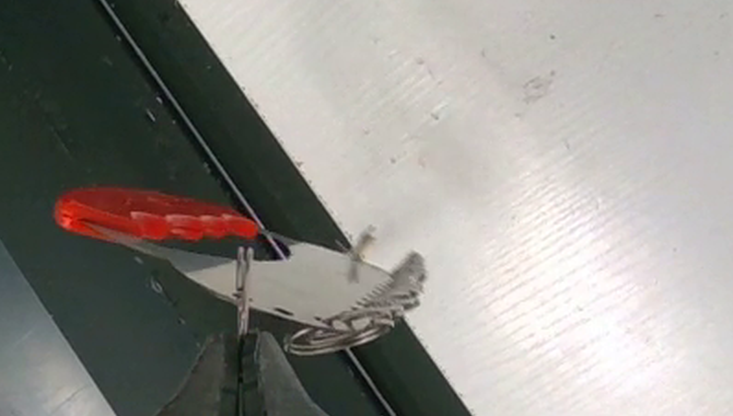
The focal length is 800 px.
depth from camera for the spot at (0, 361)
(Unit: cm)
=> 43.7
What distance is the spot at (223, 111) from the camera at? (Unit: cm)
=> 41.2
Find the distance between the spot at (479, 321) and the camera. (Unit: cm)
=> 39.9
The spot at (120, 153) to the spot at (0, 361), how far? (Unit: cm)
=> 14.5
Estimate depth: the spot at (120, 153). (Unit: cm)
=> 41.9
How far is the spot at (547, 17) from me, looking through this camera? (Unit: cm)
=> 38.8
